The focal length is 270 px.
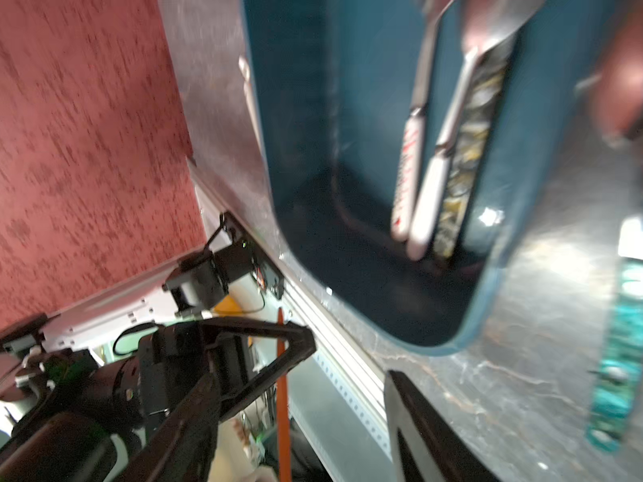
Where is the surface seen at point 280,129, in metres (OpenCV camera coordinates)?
(-0.032, -0.078, 0.199)

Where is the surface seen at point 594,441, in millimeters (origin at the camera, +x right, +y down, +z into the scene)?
(154, 106, 168)

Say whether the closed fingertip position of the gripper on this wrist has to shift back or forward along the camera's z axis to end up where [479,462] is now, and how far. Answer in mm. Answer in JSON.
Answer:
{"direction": "back", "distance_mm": 31}

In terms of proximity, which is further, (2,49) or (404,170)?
(2,49)

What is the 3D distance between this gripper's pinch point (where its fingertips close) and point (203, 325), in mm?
124

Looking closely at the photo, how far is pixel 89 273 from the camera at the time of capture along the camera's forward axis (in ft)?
2.078

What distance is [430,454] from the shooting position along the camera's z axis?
0.230ft

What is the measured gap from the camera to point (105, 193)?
55.9 centimetres

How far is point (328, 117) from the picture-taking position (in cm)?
21.7

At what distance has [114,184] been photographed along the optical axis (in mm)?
562

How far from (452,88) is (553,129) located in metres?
0.048

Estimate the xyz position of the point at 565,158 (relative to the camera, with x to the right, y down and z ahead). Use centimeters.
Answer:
(10.7, -3.4, 12.8)

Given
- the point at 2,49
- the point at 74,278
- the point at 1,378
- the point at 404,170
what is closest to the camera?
the point at 404,170

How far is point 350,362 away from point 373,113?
0.997ft

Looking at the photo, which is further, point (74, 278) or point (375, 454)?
point (74, 278)

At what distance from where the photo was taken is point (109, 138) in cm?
51.1

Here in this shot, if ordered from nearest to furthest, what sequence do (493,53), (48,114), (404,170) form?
(493,53) < (404,170) < (48,114)

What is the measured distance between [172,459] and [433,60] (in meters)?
0.189

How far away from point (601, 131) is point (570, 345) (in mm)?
108

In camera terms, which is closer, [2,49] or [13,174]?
[2,49]

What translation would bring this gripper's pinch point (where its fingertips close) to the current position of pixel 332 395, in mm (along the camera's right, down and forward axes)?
(24, 202, 384)

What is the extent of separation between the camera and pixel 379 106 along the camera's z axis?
0.607 feet

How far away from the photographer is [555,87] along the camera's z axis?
0.378ft

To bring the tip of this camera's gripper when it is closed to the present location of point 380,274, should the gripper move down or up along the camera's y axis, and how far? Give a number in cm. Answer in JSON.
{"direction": "up", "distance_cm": 2.5}

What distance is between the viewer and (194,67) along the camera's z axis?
1.289 ft

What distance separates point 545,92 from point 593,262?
78 millimetres

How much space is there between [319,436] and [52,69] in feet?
2.842
